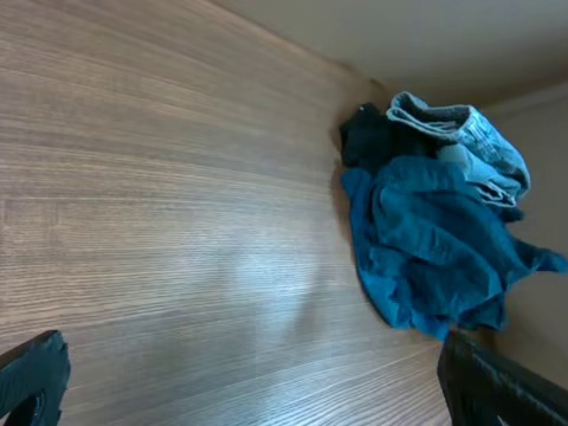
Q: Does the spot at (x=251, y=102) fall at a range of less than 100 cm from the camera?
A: Yep
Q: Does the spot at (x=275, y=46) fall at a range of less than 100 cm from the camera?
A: Yep
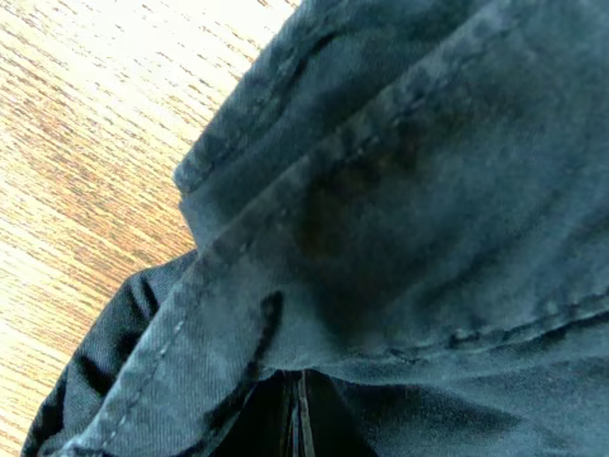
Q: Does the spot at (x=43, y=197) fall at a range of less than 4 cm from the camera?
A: Nope
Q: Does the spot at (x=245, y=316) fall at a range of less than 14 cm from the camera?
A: Yep
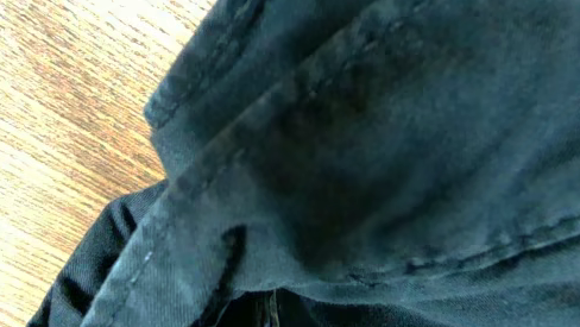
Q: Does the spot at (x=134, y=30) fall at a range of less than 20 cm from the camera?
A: Yep
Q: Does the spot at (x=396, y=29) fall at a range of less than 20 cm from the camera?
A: Yep
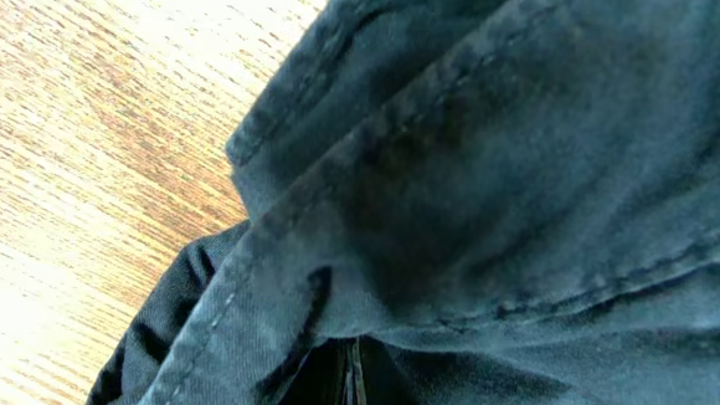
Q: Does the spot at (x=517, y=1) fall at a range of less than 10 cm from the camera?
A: Yep
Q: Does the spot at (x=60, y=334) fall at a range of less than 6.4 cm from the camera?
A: Nope
